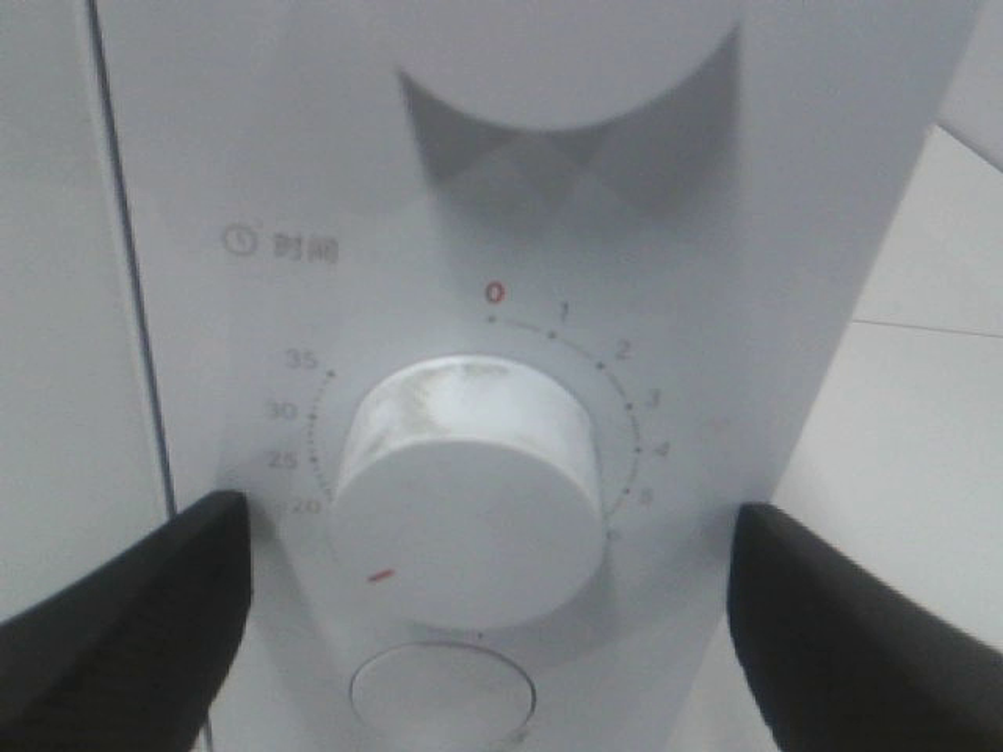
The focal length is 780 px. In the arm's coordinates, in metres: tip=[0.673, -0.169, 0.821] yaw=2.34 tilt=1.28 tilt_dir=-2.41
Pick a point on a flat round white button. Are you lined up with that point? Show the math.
Flat round white button: at (441, 690)
Spot straight below the gripper: (503, 551)
Gap right in the image ≈ -0.006 m
Gap up in the image ≈ 0.001 m
Image right, in the arm's axes = (cos(yaw), sin(yaw)) = (cos(2.34), sin(2.34)) = (-0.696, 0.718)
Image up, in the arm's axes = (-sin(yaw), cos(yaw)) = (-0.718, -0.696)
Move = gap right × image right + gap up × image up = -0.006 × (-0.696, 0.718) + 0.001 × (-0.718, -0.696) = (0.003, -0.005) m
New position = tip + move = (0.673, -0.169) + (0.003, -0.005) = (0.676, -0.174) m
Length of the move = √(0.003² + (-0.005)²) = 0.006 m
Lined up (within 0.02 m)? 0.006 < 0.02, so yes
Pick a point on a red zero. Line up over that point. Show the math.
Red zero: at (494, 292)
Spot straight below the gripper: (503, 551)
Gap right in the image ≈ -0.007 m
Gap up in the image ≈ 0.007 m
Image right, in the arm's axes = (cos(yaw), sin(yaw)) = (cos(2.34), sin(2.34)) = (-0.696, 0.718)
Image up, in the arm's axes = (-sin(yaw), cos(yaw)) = (-0.718, -0.696)
Move = gap right × image right + gap up × image up = -0.007 × (-0.696, 0.718) + 0.007 × (-0.718, -0.696) = (0.000, -0.010) m
New position = tip + move = (0.673, -0.169) + (0.000, -0.010) = (0.673, -0.179) m
Length of the move = √(0.000² + (-0.010)²) = 0.010 m
Lined up before moving (within 0.02 m)? 0.010 < 0.02, so yes
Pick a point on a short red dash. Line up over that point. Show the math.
Short red dash: at (376, 575)
Spot straight below the gripper: (503, 551)
Gap right in the image ≈ -0.019 m
Gap up in the image ≈ -0.011 m
Image right, in the arm's axes = (cos(yaw), sin(yaw)) = (cos(2.34), sin(2.34)) = (-0.696, 0.718)
Image up, in the arm's axes = (-sin(yaw), cos(yaw)) = (-0.718, -0.696)
Move = gap right × image right + gap up × image up = -0.019 × (-0.696, 0.718) + (-0.011) × (-0.718, -0.696) = (0.021, -0.006) m
New position = tip + move = (0.673, -0.169) + (0.021, -0.006) = (0.694, -0.175) m
Length of the move = √(0.021² + (-0.006)²) = 0.022 m
Lined up before moving (within 0.02 m)? 0.022 ≥ 0.02, so no
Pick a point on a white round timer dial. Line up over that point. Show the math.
White round timer dial: at (467, 503)
Spot straight below the gripper: (503, 551)
Gap right in the image ≈ -0.008 m
Gap up in the image ≈ -0.010 m, after correcting for the viewing angle (in raw pixels, the point is above the landing spot)
Image right, in the arm's axes = (cos(yaw), sin(yaw)) = (cos(2.34), sin(2.34)) = (-0.696, 0.718)
Image up, in the arm's axes = (-sin(yaw), cos(yaw)) = (-0.718, -0.696)
Move = gap right × image right + gap up × image up = -0.008 × (-0.696, 0.718) + (-0.010) × (-0.718, -0.696) = (0.013, 0.001) m
New position = tip + move = (0.673, -0.169) + (0.013, 0.001) = (0.686, -0.168) m
Length of the move = √(0.013² + 0.001²) = 0.013 m
Lined up before moving (within 0.02 m)? 0.013 < 0.02, so yes
